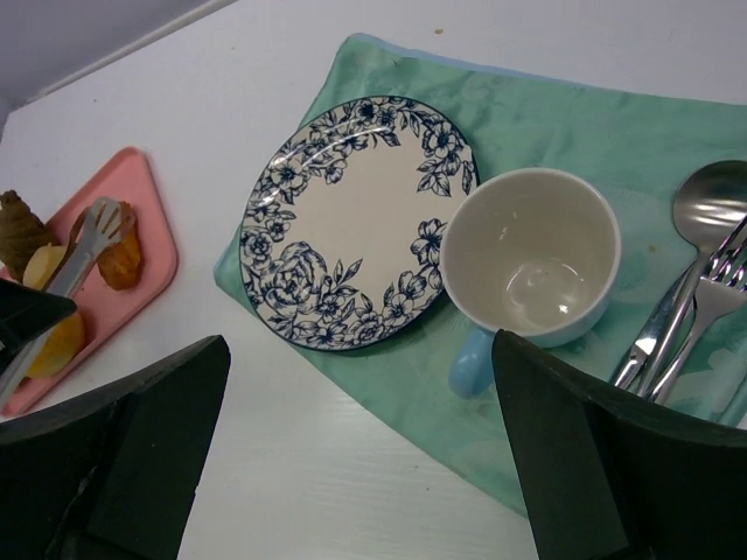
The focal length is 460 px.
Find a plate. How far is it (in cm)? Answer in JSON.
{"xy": [351, 223], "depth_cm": 37.7}
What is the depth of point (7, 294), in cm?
36.4
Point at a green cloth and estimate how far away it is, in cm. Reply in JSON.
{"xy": [560, 117], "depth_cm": 32.3}
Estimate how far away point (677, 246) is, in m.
0.272
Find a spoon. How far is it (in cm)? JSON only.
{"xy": [712, 193], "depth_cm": 26.0}
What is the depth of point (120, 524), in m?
0.090
